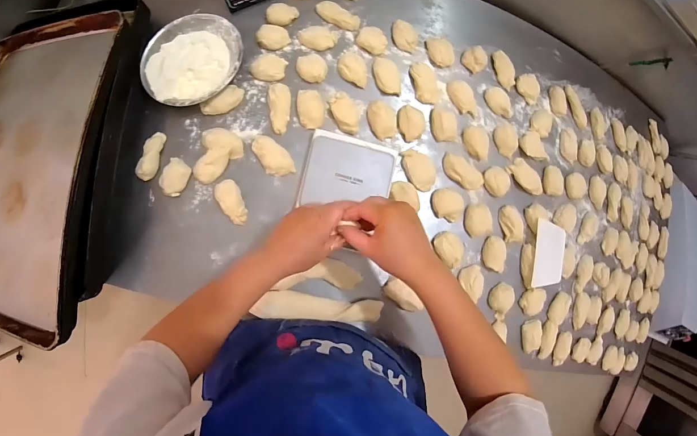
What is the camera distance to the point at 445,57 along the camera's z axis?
613 millimetres

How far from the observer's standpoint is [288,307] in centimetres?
55.0

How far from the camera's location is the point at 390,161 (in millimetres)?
582

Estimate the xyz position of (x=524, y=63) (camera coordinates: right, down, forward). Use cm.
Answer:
(39.5, -34.2, 63.6)

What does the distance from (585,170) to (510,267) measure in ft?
0.996

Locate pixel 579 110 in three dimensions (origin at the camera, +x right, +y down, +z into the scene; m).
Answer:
(0.530, -0.255, 0.631)

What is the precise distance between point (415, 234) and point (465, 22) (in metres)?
0.516

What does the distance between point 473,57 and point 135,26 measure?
2.080ft

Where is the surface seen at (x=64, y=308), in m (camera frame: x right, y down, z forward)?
(-0.432, 0.129, 0.387)

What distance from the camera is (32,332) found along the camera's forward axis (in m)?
0.377

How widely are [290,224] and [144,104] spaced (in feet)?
1.269

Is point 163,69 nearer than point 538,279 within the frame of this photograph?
Yes

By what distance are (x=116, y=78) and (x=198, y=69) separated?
0.150 m

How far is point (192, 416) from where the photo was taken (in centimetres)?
24.8

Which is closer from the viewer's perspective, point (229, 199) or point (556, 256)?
point (229, 199)

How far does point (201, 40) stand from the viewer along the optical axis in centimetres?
55.1

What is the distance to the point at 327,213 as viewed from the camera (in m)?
0.455

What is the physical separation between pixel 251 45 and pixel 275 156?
249 millimetres

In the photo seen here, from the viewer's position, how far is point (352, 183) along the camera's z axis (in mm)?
568

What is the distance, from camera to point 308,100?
581mm
